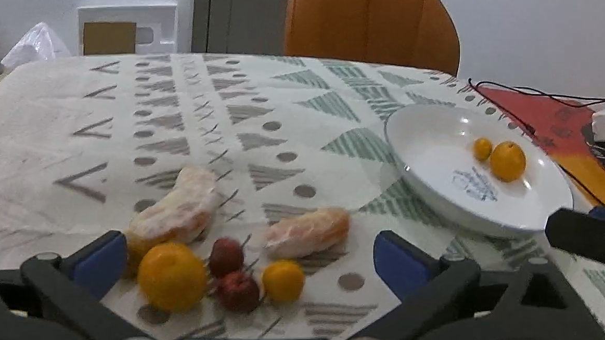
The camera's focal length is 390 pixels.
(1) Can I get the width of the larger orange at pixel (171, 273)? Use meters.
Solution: roughly 0.039 m
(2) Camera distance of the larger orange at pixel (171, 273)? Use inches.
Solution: roughly 7.6 in
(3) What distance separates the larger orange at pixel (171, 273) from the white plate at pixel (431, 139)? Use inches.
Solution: roughly 12.0 in
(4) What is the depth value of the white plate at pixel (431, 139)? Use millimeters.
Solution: roughly 378 mm
